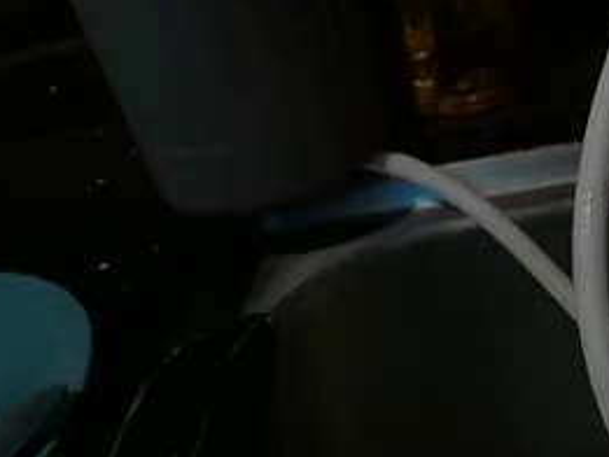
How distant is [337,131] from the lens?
1.329ft

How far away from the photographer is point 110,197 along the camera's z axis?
47.7 cm

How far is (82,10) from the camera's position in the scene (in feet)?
1.303

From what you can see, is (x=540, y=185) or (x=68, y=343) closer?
(x=68, y=343)

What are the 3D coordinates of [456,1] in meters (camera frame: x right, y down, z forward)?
(0.067, -0.102, 0.415)

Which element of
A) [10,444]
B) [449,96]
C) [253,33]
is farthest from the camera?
[449,96]

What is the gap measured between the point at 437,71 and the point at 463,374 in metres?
0.142

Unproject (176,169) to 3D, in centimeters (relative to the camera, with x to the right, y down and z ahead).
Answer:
(-5.3, -2.6, 41.2)

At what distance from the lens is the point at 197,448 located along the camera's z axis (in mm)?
81

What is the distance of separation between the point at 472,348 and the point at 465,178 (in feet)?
0.258

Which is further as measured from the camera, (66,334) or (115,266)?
(115,266)

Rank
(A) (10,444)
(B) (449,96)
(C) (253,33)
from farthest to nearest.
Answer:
(B) (449,96), (C) (253,33), (A) (10,444)

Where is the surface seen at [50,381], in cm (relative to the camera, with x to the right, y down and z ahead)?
(-7.6, 4.6, 30.3)

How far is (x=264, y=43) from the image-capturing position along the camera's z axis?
0.378 m

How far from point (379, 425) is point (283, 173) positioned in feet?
0.408

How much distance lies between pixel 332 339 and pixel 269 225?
6.2 cm

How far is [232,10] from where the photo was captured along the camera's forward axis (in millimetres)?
369

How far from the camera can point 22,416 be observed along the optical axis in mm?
290

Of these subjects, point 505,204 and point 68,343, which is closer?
point 68,343

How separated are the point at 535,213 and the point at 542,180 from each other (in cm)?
1.5

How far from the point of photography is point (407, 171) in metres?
0.419

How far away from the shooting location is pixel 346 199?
1.426 feet
